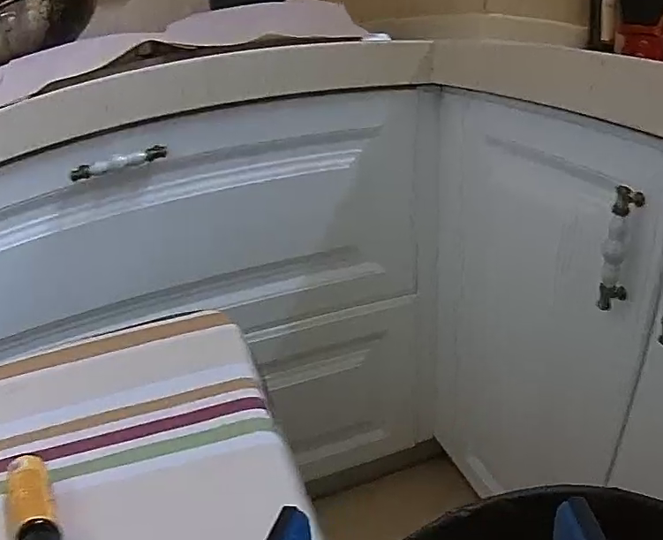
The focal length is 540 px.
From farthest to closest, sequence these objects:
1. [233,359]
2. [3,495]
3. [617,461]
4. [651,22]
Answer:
[651,22], [617,461], [233,359], [3,495]

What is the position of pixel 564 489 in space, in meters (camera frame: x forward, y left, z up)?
(0.286, -0.140, -0.131)

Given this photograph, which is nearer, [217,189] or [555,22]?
[217,189]

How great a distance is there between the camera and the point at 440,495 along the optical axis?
936 millimetres

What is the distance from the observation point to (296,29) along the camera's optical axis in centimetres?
68.4

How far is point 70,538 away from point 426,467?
893mm

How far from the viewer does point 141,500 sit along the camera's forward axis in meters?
0.23

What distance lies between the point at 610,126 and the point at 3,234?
68.0 centimetres

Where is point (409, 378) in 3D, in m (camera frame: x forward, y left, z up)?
(0.899, -0.131, -0.184)

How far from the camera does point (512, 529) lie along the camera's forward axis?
0.946 feet

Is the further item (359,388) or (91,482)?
(359,388)

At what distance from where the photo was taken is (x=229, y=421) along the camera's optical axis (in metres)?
0.28

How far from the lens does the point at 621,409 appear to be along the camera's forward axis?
0.48 m

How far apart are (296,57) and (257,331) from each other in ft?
1.25

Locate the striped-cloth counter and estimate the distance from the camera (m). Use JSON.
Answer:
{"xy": [141, 442], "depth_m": 0.270}

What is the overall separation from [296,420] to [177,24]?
25.68 inches

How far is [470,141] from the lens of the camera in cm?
66.9

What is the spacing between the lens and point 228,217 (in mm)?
693
